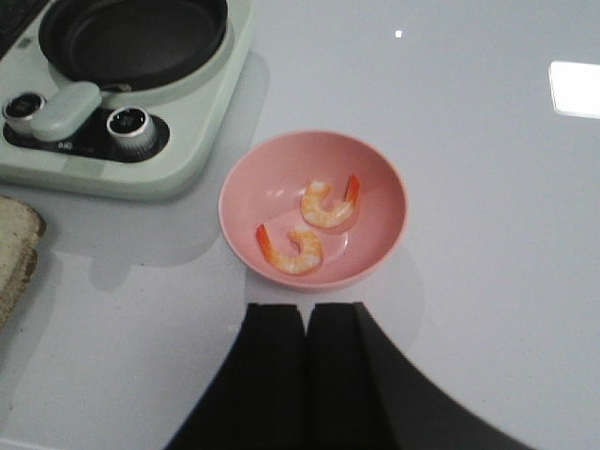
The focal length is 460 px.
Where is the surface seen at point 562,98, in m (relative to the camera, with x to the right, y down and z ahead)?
(0.255, -0.111, 0.449)

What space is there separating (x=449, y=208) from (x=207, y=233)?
0.666 ft

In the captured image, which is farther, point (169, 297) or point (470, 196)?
point (470, 196)

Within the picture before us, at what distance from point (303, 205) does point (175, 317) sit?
0.131 meters

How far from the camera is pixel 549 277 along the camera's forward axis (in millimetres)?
353

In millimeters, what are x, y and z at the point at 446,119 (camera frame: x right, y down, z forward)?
(142, -90, 440)

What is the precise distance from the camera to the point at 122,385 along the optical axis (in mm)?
322

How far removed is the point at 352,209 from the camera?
369 mm

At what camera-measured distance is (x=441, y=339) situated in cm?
33.1

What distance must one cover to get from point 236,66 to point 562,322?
333 mm

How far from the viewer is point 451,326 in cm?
33.5

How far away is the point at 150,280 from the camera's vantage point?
36.3 cm

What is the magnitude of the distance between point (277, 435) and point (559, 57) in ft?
1.735

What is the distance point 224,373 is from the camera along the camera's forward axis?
0.088m

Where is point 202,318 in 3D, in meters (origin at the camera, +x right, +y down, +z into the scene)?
(-0.070, 0.078, 0.346)

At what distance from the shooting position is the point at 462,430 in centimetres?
6.9

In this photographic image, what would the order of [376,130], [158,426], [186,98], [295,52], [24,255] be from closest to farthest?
[158,426] < [24,255] < [186,98] < [376,130] < [295,52]

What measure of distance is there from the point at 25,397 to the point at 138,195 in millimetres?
159

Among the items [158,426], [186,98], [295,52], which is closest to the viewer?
[158,426]

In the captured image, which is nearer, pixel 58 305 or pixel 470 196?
pixel 58 305

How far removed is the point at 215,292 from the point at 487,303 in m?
0.204

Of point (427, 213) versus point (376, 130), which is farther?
point (376, 130)

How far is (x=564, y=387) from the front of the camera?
31.2 cm
